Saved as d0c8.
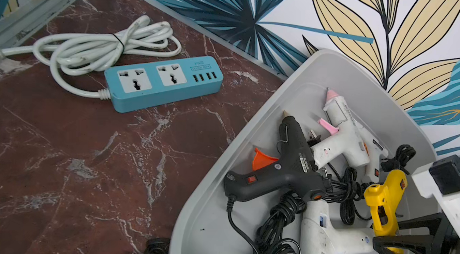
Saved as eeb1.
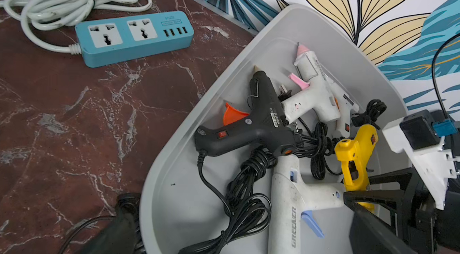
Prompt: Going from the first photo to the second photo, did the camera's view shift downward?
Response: Yes

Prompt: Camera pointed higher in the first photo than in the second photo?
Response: Yes

